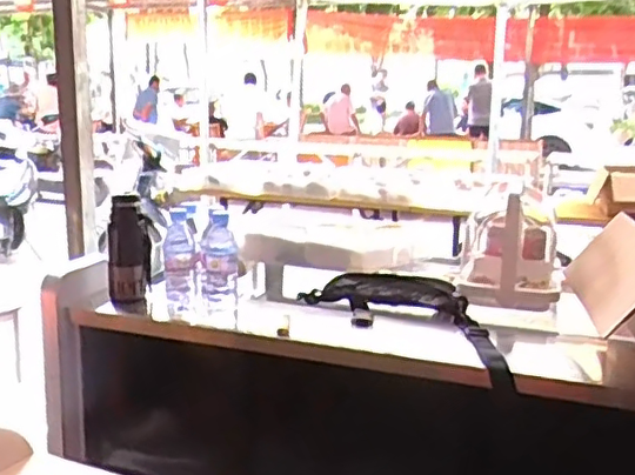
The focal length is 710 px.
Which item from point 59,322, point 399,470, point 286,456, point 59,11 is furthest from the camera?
point 59,11

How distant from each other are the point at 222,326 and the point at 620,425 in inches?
26.69

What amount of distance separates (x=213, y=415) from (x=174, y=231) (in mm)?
815

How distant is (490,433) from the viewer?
127.1cm

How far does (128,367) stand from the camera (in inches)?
81.87

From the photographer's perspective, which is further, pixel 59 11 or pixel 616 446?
pixel 59 11

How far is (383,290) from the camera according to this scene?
4.462 ft

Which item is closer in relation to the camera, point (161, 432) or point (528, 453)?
point (528, 453)

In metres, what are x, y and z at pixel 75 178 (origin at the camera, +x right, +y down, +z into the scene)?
(-0.906, -0.223, 2.655)

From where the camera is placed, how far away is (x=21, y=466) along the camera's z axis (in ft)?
3.096

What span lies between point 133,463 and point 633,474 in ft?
3.013

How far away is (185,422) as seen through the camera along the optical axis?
201.7cm

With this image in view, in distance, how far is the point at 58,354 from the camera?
135.3 cm

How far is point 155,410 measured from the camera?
2.064m

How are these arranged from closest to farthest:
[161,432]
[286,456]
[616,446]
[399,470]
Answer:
[616,446]
[399,470]
[286,456]
[161,432]

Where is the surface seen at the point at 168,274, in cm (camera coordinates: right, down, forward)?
(-27.6, 6.9, 131.5)

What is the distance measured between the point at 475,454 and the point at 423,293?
317mm

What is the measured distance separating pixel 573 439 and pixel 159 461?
79.3 cm

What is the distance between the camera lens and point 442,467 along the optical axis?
4.620ft

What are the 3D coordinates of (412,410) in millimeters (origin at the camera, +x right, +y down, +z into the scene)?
(189, 346, 1412)

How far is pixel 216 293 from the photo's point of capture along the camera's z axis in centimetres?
130.2

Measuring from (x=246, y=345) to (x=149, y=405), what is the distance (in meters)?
0.959

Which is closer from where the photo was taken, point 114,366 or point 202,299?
point 202,299
